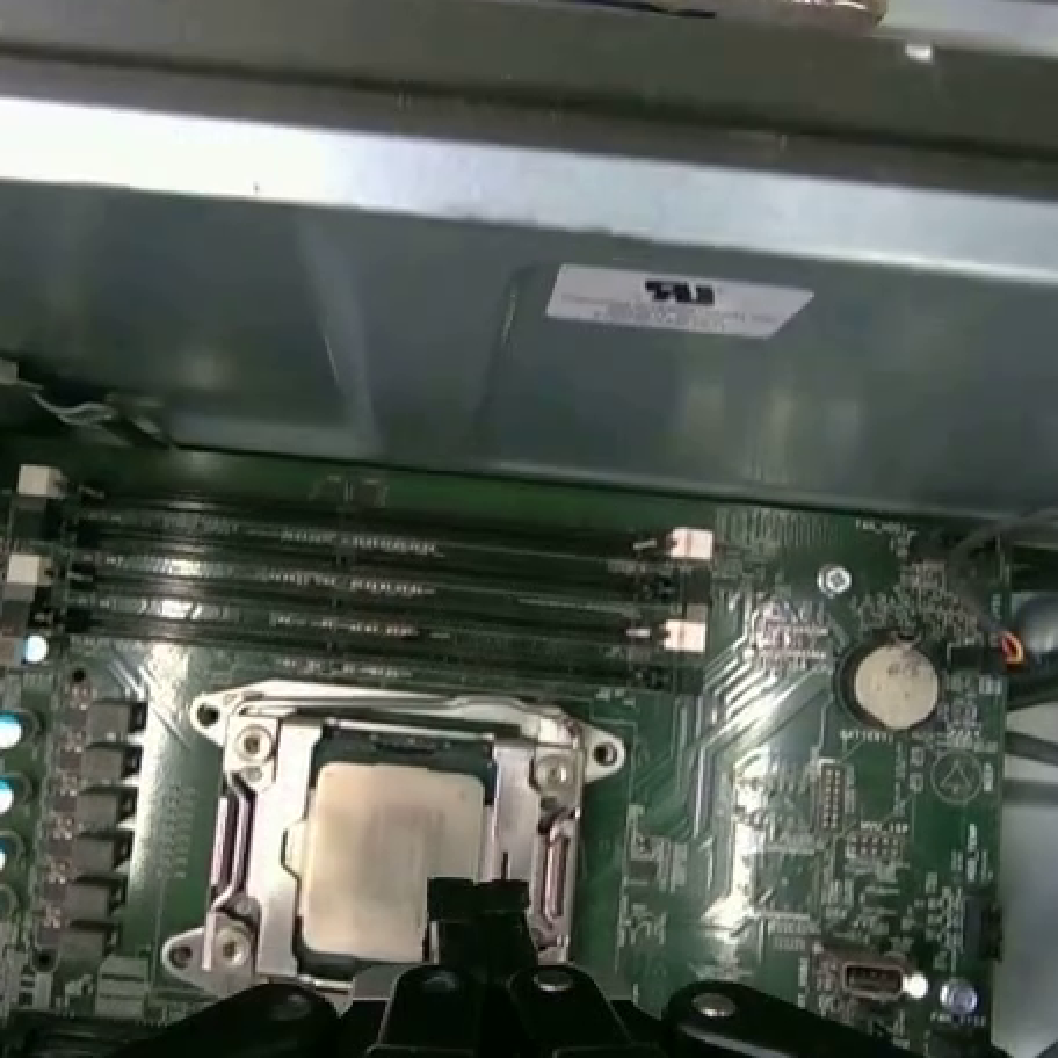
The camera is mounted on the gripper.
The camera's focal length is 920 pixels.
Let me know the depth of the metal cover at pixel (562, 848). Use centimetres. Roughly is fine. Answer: Roughly 21 cm from the viewpoint.
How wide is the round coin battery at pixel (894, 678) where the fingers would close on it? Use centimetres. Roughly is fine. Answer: Looks like 2 cm.
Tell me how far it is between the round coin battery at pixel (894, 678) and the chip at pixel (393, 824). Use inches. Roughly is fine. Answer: ~5 in
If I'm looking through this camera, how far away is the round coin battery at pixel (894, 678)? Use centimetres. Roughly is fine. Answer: Around 21 cm.
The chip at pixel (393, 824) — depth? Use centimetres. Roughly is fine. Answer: 21 cm or so.
